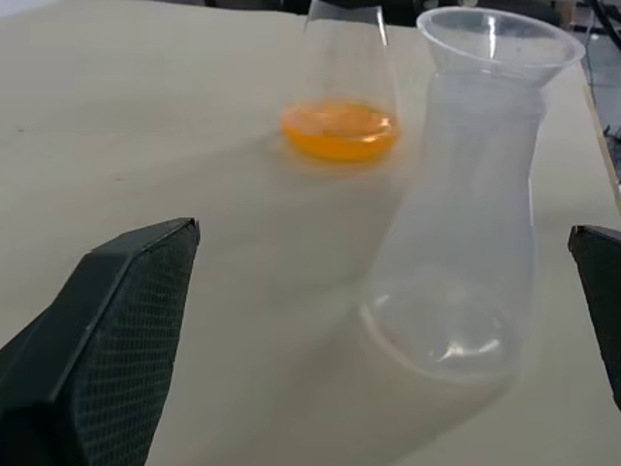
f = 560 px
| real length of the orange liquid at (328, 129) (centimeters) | 9 |
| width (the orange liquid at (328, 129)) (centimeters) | 4 |
